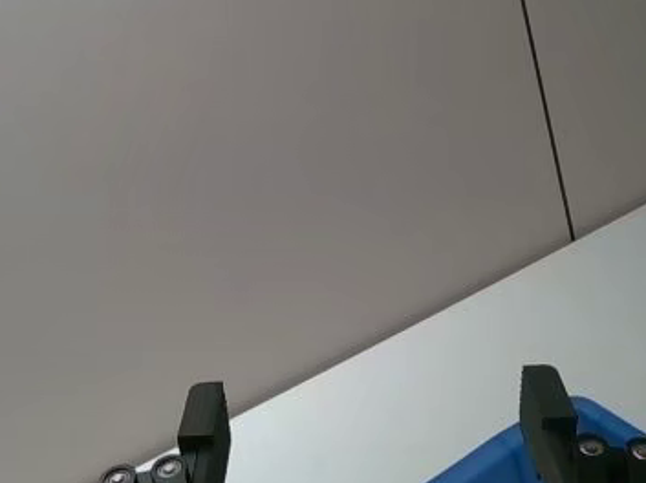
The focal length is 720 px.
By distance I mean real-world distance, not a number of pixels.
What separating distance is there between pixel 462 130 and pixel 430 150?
0.04 metres

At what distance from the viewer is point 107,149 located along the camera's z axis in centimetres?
51.7

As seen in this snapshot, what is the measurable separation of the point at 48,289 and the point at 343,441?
0.24 m

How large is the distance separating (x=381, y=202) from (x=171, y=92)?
20.0cm

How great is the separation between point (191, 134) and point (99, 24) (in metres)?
0.10

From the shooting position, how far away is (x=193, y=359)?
0.59 meters

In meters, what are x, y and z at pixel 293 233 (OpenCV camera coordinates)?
(-0.024, -0.008, 0.591)

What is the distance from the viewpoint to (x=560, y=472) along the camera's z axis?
0.530 feet

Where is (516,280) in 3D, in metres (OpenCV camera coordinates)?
(0.174, 0.034, 0.653)

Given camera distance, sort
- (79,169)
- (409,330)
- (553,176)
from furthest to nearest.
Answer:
(553,176) > (409,330) > (79,169)

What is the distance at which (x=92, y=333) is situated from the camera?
21.78 inches

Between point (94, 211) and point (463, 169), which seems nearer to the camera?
point (94, 211)

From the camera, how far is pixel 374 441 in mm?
528

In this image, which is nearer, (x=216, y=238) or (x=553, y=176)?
(x=216, y=238)

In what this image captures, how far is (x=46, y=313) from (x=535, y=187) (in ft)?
1.42

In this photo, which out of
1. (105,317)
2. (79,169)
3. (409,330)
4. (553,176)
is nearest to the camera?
(79,169)

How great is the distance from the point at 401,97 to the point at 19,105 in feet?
0.96

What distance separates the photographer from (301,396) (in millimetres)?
600

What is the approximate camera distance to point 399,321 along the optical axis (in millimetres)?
655

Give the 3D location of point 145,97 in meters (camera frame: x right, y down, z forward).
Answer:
(-0.128, -0.104, 0.516)

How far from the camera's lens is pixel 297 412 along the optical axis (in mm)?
583

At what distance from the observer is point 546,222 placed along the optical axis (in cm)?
68.6
